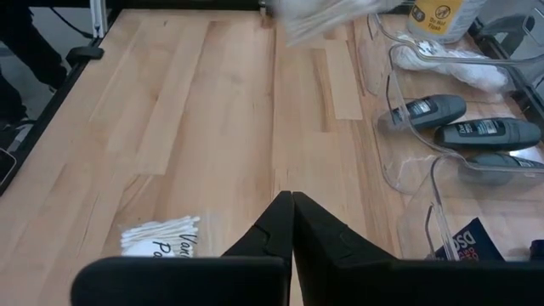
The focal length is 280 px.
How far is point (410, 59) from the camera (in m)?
0.454
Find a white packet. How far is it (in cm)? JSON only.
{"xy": [161, 236], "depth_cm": 29.0}
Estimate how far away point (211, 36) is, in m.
0.530
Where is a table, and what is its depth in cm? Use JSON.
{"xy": [195, 119], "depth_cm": 40.9}
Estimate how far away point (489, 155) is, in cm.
32.4
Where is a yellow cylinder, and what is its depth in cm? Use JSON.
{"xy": [435, 17], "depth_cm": 49.5}
